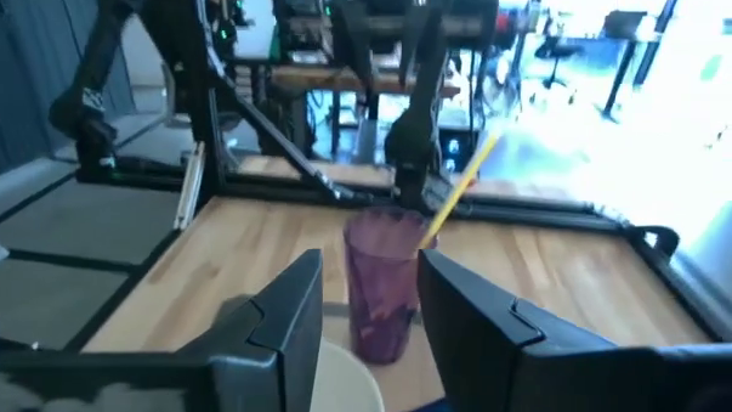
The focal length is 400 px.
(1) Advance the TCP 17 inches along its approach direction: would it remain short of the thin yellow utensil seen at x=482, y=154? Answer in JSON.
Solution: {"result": false}
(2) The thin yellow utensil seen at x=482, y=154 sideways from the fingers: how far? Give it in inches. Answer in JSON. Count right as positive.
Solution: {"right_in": 4.3}
